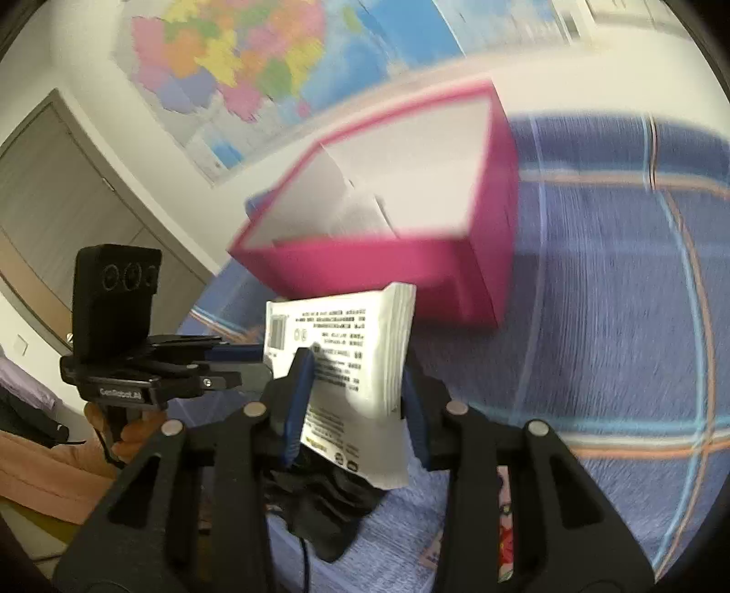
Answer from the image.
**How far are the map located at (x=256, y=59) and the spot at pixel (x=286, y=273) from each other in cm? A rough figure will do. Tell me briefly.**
Around 34 centimetres, point to point.

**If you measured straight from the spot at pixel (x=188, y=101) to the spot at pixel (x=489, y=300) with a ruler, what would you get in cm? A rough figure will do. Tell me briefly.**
65 centimetres or so.

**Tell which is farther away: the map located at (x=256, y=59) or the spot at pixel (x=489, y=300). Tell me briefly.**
The map located at (x=256, y=59) is the farther one.

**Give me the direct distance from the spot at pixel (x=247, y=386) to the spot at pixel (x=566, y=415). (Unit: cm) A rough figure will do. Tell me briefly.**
24 centimetres

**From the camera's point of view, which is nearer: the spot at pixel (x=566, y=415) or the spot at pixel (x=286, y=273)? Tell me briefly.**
The spot at pixel (x=566, y=415) sits closer.

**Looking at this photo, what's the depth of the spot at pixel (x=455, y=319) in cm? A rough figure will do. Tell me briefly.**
About 23 centimetres.

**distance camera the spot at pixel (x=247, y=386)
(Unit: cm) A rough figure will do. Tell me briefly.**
Looks like 18 centimetres.

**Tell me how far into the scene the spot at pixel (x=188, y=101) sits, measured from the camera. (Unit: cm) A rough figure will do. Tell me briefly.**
Depth: 42 centimetres.

